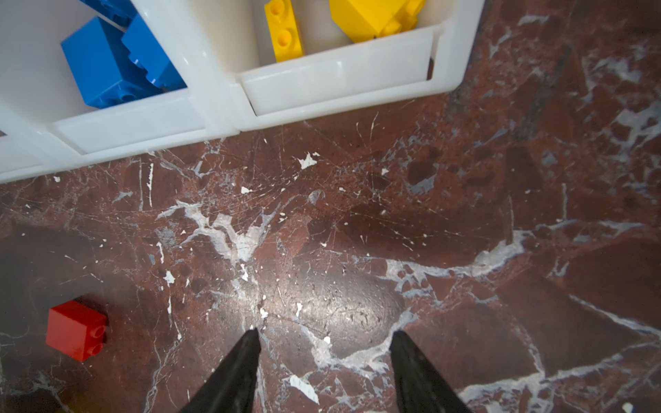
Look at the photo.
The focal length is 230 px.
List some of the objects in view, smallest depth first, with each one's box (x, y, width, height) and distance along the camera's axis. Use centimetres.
white plastic bin: [135, 0, 348, 130], 11.4 cm
yellow toy block: [264, 0, 40, 62], 13.1 cm
blue toy block: [122, 14, 64, 76], 13.5 cm
blue toy block: [61, 17, 100, 91], 14.0 cm
red toy block: [46, 301, 61, 61], 18.9 cm

